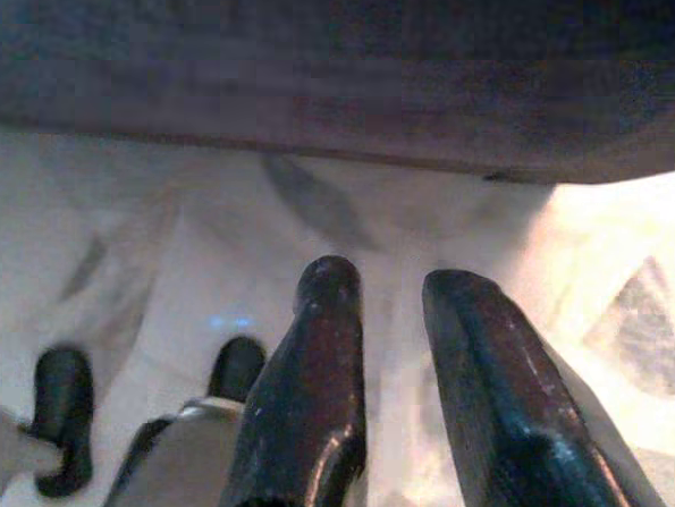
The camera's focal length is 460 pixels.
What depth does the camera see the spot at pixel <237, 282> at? 0.648 meters
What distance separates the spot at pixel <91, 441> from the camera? 0.600 meters
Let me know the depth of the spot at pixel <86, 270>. 0.618 meters
